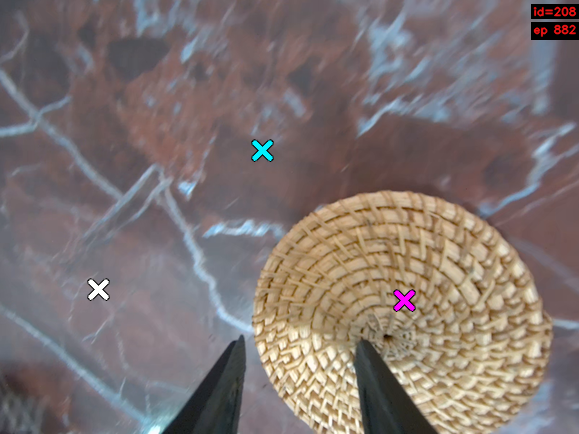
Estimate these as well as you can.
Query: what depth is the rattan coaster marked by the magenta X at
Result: about 8.7 cm
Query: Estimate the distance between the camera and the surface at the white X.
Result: about 12.9 cm
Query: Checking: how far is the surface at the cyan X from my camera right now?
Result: about 9.4 cm
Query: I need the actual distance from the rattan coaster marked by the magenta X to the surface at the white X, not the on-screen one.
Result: about 14.5 cm
